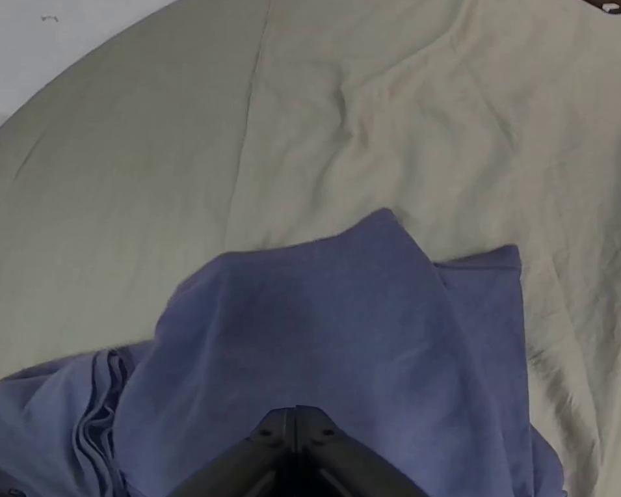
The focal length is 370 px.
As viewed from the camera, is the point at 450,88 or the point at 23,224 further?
the point at 23,224

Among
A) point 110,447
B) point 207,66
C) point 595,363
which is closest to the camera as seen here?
point 595,363

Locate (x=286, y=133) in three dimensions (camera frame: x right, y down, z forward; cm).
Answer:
(-2.1, -10.2, 31.5)

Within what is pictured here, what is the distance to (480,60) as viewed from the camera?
30.0 cm

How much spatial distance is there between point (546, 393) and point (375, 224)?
138mm

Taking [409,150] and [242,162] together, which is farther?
[242,162]

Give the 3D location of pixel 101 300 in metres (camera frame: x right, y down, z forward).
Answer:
(-0.175, 0.043, 0.276)

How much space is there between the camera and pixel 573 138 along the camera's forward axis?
22.7 cm

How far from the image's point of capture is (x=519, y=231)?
0.205m

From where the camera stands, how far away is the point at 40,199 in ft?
1.385

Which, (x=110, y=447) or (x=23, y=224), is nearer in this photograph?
(x=110, y=447)

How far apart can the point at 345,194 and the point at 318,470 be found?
0.206m

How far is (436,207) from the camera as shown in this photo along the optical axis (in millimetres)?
232

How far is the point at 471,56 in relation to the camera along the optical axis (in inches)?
12.05

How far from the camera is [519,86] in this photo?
270 mm

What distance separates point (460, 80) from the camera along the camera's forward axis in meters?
0.291

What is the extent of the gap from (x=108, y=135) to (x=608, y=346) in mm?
564

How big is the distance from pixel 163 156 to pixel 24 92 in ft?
3.231

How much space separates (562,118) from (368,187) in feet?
0.565

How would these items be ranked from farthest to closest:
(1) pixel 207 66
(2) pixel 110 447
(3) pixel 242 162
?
(1) pixel 207 66, (3) pixel 242 162, (2) pixel 110 447

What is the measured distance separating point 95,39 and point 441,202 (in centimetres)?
108.8

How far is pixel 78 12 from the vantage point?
2.482 feet

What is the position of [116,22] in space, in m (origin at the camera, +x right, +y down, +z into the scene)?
(-0.536, -0.644, 0.820)
